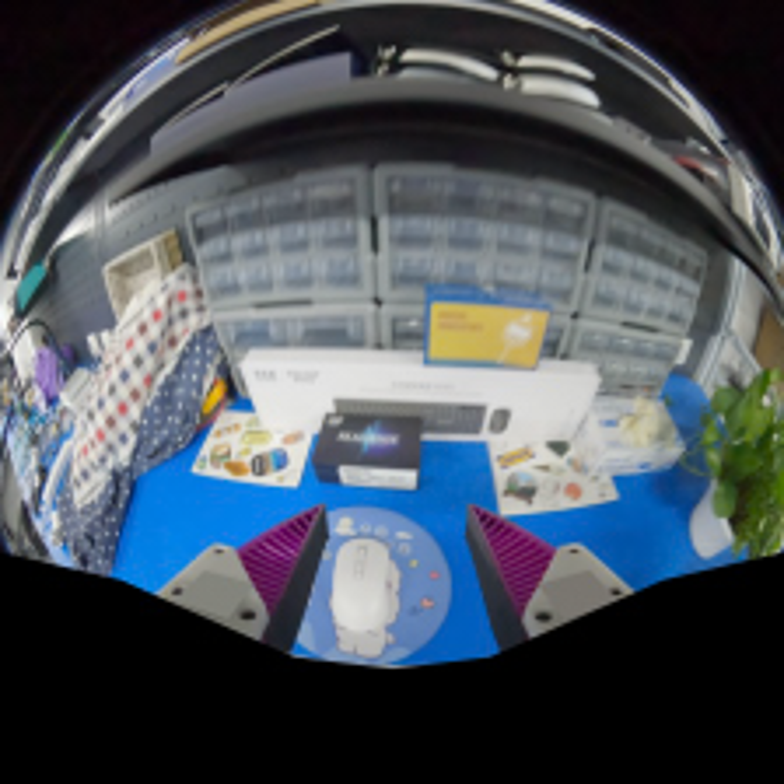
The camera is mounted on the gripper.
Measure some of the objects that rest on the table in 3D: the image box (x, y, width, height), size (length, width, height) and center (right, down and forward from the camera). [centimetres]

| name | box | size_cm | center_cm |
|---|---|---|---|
| black box | [312, 413, 112, 77] | [14.0, 9.0, 5.4] | [-3.1, 8.9, 42.6] |
| sticker sheet | [486, 416, 134, 98] | [21.2, 12.1, 5.1] | [25.3, 10.9, 39.4] |

